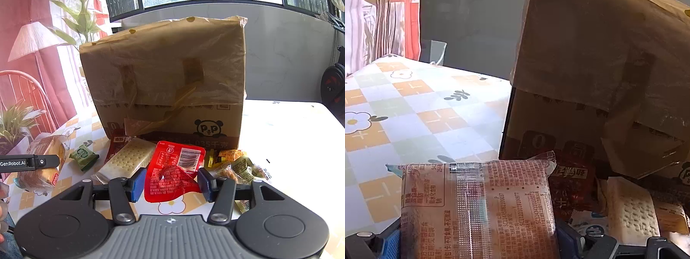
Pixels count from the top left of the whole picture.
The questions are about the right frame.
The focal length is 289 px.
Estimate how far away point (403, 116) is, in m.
0.385
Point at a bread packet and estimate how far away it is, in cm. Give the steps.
Location: (478, 222)
Endpoints: (401, 239), (554, 231)
Size in pixels = sqrt((554 - 401)^2 + (239 - 231)^2) = 153 px
Physical size ≈ 6.9 cm
Distance = focal length * physical size / size in pixels = 289 * 6.9 / 153 = 13.0 cm
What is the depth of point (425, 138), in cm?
35.3
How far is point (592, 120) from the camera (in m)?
0.274
